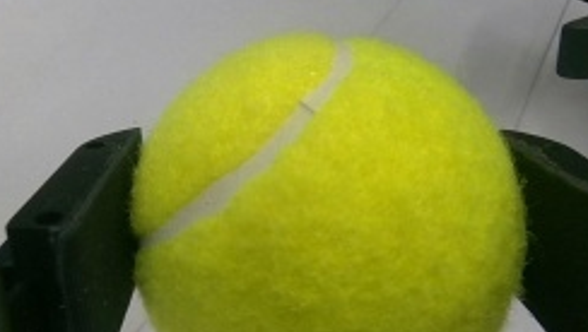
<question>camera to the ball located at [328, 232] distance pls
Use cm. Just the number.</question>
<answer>6.3</answer>
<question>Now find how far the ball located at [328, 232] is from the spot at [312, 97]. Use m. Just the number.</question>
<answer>0.017</answer>
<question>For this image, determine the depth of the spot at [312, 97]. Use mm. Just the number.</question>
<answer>66</answer>
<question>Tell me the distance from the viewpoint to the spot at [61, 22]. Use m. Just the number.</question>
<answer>0.271</answer>
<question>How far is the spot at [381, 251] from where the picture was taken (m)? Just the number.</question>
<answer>0.064</answer>
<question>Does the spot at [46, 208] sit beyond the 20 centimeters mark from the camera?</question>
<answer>No.</answer>
